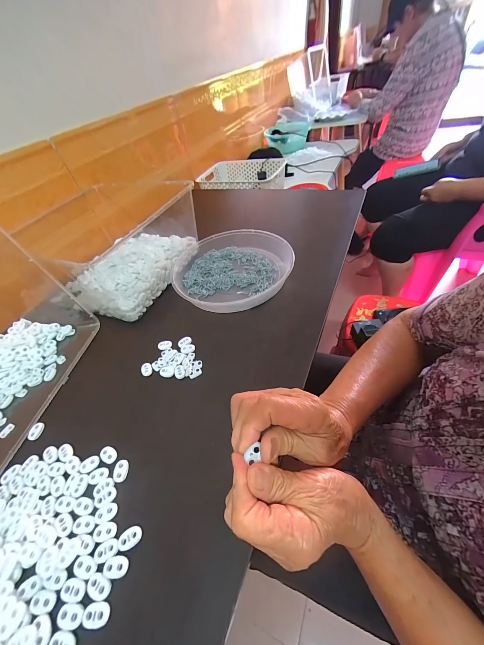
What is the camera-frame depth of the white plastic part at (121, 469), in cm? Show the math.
Opposite edges: (123, 459), (118, 483)
True span across the line of sight ≈ 2.8 cm
Span in pixels = √((123 - 118)² + (483 - 459)²) = 25 px
Focal length ≈ 250 px
Depth = focal length × true span / span in pixels = 250 × 2.8 / 25 = 28.0 cm
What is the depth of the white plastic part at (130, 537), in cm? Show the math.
Opposite edges: (118, 549), (141, 528)
True span across the line of sight ≈ 3.0 cm
Span in pixels = √((141 - 118)² + (549 - 528)²) = 31 px
Depth = focal length × true span / span in pixels = 250 × 3.0 / 31 = 24.2 cm
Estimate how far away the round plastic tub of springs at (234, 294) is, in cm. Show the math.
Opposite edges: (173, 271), (291, 271)
True span across the line of sight ≈ 23.3 cm
Span in pixels = 291 - 173 = 118 px
Depth = focal length × true span / span in pixels = 250 × 23.3 / 118 = 49.4 cm
